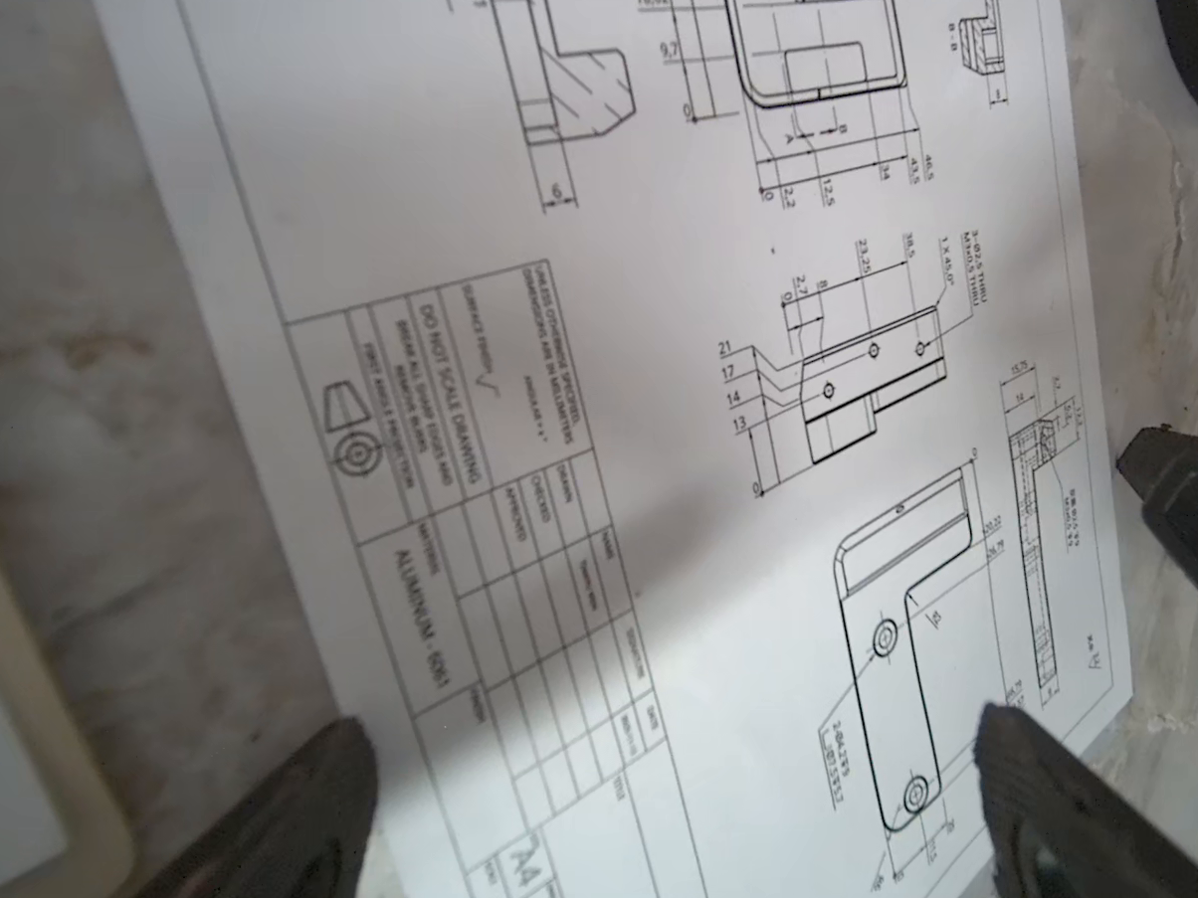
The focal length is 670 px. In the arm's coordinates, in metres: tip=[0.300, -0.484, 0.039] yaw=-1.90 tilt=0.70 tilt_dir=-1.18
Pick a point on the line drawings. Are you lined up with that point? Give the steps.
Line drawings: pixel (663, 243)
Spot straight below the gripper: (588, 681)
Gap right in the picture ≈ 0.015 m
Gap up in the picture ≈ 0.072 m
Picture right, in the arm's axes = (cos(yaw), sin(yaw)) = (cos(-1.90), sin(-1.90)) = (-0.323, -0.946)
Picture up, in the arm's axes = (-sin(yaw), cos(yaw)) = (0.946, -0.323)
Move = gap right * picture right + gap up * picture up = 0.015 * (-0.323, -0.946) + 0.072 * (0.946, -0.323) = (0.063, -0.037) m
Goal = tip + move = (0.300, -0.484) + (0.063, -0.037) = (0.363, -0.521) m
Length of the move = sqrt(0.063^2 + (-0.037)^2) = 0.073 m
Lined up (within 0.02 m)? 0.073 >= 0.02, so no
